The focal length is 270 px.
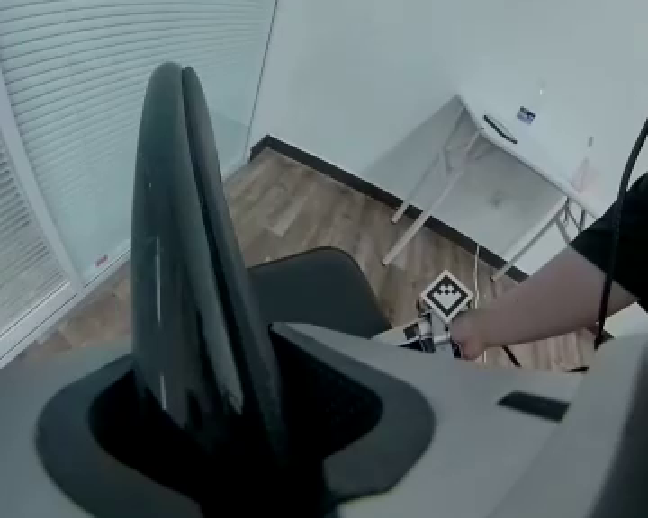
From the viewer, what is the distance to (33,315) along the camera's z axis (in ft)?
1.757

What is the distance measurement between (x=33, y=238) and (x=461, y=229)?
6.542 feet

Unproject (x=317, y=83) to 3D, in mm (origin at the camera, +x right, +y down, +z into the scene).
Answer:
(16, -910, 1265)

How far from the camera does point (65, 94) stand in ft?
1.055

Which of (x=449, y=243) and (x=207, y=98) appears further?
(x=449, y=243)

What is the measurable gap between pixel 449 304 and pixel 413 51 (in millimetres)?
1192

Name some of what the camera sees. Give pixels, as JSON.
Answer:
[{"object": "backrest", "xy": [186, 241]}]

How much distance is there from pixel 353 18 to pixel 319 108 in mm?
503

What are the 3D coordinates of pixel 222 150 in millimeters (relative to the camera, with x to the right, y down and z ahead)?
(-466, -514, 1150)

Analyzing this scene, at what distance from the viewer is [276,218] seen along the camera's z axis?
1.312 m

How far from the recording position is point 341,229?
1442 millimetres

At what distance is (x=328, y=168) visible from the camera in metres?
1.627

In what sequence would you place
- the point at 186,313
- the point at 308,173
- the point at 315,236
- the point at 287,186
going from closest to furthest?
the point at 186,313
the point at 315,236
the point at 287,186
the point at 308,173

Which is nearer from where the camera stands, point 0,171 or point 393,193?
point 0,171

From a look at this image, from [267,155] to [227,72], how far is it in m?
0.756

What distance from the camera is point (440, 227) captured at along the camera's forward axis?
1713 millimetres

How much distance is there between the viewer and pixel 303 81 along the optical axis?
4.169 ft

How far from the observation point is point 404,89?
120.5cm
